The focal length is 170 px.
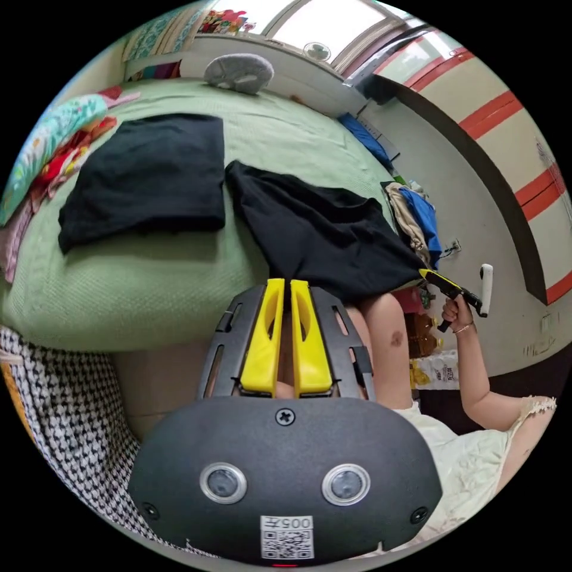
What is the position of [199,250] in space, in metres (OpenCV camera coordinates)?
(-0.151, -0.068, 0.258)

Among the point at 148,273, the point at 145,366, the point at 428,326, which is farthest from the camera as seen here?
the point at 428,326

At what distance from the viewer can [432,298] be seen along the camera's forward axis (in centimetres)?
109.8

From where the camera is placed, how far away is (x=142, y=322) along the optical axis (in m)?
0.203

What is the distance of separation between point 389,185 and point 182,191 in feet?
2.822

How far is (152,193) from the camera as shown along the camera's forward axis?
201mm

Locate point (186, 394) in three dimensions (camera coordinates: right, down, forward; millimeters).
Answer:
(-448, 456, 571)

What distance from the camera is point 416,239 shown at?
0.502 meters

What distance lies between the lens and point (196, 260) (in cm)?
25.2

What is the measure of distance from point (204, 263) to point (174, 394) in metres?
0.674

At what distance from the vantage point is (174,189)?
8.73 inches

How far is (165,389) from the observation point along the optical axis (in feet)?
1.755

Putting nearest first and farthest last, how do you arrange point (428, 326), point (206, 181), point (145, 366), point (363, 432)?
1. point (363, 432)
2. point (206, 181)
3. point (145, 366)
4. point (428, 326)

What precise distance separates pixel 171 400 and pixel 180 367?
0.164m

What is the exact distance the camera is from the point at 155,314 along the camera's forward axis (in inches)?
8.39

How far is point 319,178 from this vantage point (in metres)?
0.469

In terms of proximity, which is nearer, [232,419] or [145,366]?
[232,419]

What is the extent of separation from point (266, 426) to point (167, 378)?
0.800 meters

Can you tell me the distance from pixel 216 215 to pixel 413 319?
1569 mm

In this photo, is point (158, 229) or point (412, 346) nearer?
point (158, 229)

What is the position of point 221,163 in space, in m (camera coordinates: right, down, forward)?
(-0.141, -0.266, 0.276)

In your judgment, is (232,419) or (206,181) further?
(206,181)

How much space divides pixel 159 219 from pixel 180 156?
17.9 cm
